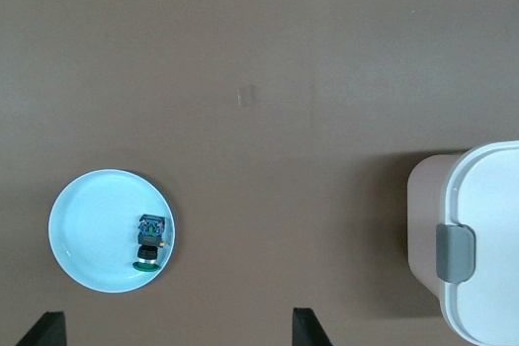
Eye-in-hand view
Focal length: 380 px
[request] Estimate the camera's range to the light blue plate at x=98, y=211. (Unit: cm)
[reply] It's about 57.2cm away.
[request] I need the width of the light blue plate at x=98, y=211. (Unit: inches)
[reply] I'd estimate 7.3in.
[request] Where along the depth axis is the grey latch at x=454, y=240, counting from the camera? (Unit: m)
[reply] It's roughly 0.415m from the lens.
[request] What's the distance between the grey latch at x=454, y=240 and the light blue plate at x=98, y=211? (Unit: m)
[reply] Looks like 0.460m.
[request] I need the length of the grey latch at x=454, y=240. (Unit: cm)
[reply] 6.4cm end to end.
